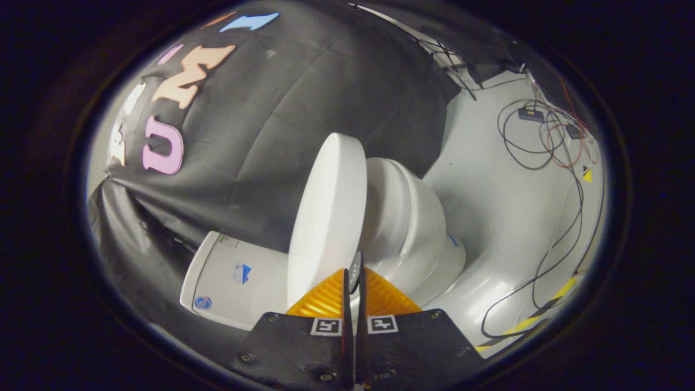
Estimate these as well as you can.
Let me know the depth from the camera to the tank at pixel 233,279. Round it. It's 34 centimetres away.
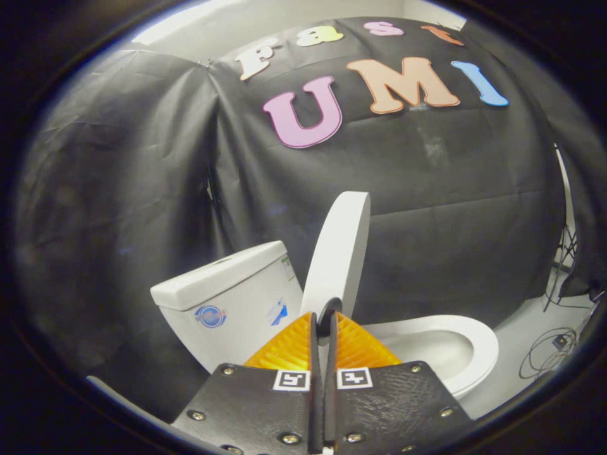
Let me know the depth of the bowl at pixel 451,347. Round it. It's 29 centimetres away.
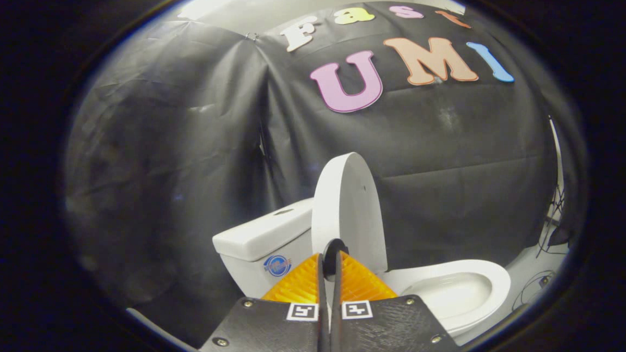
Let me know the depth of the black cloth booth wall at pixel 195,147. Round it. It's 48 centimetres away.
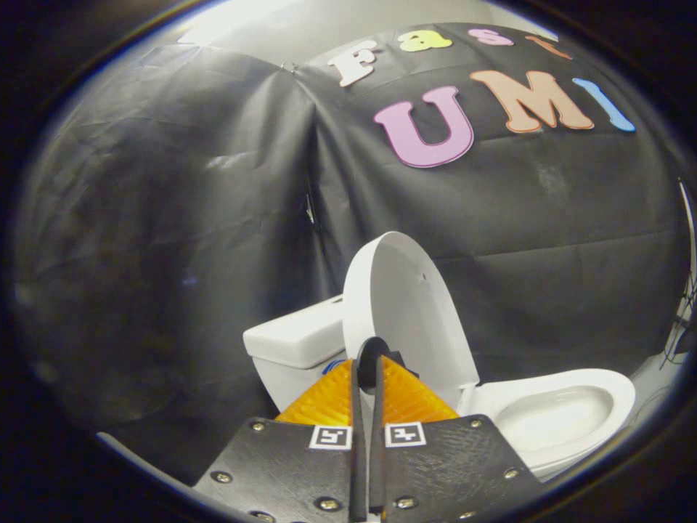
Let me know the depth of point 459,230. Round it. It's 62 centimetres away.
